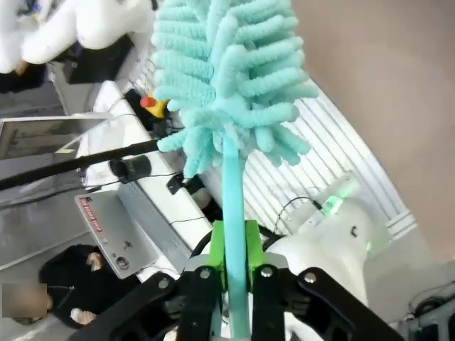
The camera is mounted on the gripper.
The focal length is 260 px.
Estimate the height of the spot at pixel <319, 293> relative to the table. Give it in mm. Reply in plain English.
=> Its height is 445 mm.
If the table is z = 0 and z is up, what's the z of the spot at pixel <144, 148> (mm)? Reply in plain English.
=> Its height is 224 mm.
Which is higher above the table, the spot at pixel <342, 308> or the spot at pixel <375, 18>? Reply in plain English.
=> The spot at pixel <342, 308> is higher.
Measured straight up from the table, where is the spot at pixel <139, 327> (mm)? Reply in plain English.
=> Its height is 490 mm.
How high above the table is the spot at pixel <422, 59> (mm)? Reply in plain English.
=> Its height is 0 mm.
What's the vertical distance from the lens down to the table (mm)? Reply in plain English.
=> It's 522 mm up.
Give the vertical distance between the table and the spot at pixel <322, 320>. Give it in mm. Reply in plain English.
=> Its height is 448 mm.
